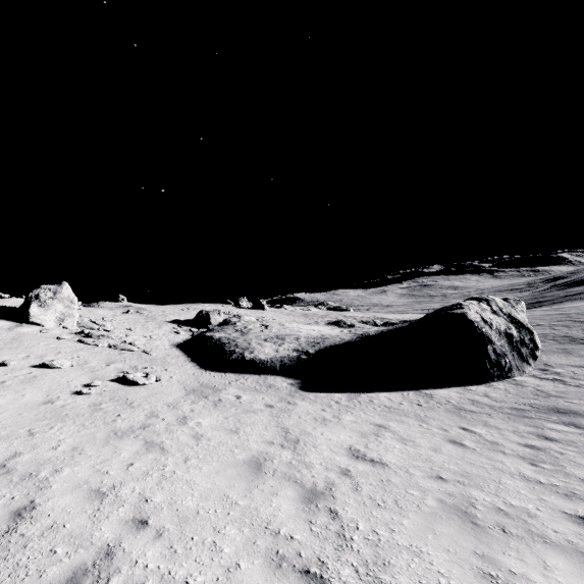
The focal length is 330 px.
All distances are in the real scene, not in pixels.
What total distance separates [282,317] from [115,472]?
47115 mm

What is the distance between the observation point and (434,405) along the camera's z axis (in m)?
14.5

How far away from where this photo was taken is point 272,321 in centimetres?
4783

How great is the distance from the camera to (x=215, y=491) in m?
6.30

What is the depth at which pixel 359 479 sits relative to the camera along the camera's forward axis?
710cm

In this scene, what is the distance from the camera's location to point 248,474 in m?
7.07

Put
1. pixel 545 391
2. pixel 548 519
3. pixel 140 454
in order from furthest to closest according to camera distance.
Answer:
1. pixel 545 391
2. pixel 140 454
3. pixel 548 519

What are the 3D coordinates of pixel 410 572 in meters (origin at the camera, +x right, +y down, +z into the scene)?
(1.55, 3.68, 4.45)

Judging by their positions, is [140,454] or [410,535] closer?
[410,535]

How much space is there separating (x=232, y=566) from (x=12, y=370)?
563 inches

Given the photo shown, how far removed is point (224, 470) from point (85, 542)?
290 centimetres

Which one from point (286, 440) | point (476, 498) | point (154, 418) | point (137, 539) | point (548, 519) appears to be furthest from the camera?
point (154, 418)

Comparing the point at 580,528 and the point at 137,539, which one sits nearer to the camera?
the point at 137,539

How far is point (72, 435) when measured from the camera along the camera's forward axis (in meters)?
8.67

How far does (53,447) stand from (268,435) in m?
5.31

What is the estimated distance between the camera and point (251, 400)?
13.7 meters

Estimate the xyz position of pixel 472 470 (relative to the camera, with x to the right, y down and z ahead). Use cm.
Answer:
(415, 412, 774)

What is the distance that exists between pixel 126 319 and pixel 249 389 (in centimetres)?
1950

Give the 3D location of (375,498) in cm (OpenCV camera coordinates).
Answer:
(156, 389, 631)

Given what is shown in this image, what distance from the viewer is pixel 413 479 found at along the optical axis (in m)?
7.17

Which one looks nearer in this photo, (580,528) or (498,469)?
(580,528)

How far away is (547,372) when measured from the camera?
2091 centimetres

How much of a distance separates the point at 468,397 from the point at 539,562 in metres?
12.4
